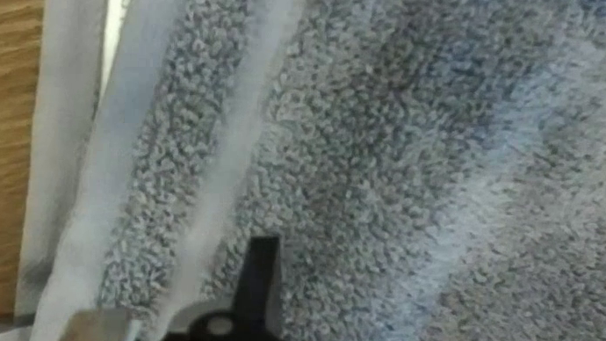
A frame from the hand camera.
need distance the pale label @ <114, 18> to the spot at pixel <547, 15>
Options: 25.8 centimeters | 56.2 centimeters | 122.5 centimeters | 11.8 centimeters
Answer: 11.8 centimeters
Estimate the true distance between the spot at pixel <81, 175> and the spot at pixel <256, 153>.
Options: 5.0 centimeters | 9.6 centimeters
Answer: 5.0 centimeters
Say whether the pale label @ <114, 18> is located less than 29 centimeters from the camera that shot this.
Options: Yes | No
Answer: Yes
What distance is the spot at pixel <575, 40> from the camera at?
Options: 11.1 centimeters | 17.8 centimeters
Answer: 17.8 centimeters
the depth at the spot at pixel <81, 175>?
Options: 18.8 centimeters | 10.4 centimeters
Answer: 18.8 centimeters
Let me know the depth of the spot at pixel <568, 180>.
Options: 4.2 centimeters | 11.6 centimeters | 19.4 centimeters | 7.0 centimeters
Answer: 19.4 centimeters
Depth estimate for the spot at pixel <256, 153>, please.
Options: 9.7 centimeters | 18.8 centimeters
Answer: 18.8 centimeters
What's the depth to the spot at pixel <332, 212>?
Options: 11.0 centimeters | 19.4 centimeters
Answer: 19.4 centimeters
